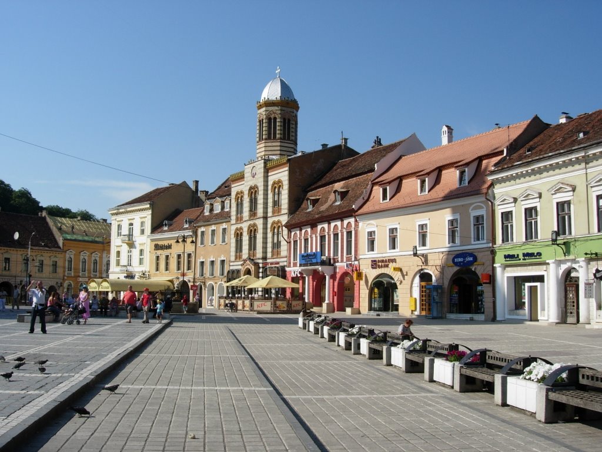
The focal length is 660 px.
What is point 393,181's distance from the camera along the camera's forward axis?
43.9 meters

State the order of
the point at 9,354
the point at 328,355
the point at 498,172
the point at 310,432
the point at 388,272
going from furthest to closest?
the point at 388,272 > the point at 498,172 > the point at 328,355 > the point at 9,354 > the point at 310,432

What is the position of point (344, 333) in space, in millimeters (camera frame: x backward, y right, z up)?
(-19984, 1315, -3283)

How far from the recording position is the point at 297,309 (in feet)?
161

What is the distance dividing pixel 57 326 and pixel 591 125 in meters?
26.2

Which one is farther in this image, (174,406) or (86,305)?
(86,305)

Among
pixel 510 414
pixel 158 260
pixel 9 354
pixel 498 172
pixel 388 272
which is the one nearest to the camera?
pixel 510 414

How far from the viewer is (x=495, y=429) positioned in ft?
27.9

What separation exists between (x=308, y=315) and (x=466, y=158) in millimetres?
14763

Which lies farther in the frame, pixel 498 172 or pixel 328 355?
pixel 498 172

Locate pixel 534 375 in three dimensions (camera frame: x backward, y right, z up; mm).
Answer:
(-9422, 3353, -2138)

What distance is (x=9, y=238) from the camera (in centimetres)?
7656

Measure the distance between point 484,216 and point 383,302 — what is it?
11.5m

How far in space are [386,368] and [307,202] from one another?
40.7 metres

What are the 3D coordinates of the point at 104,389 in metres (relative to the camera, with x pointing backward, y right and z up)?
(-9.88, -2.95, -2.46)

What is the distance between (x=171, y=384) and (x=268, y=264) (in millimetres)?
47126

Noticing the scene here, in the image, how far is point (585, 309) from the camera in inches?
1154

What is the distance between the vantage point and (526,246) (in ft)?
108

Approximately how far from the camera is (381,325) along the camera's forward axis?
31.3m

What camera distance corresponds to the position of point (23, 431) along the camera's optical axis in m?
6.70

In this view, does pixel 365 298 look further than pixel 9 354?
Yes

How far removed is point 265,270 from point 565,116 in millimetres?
29633

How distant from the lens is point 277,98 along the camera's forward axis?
63031 millimetres
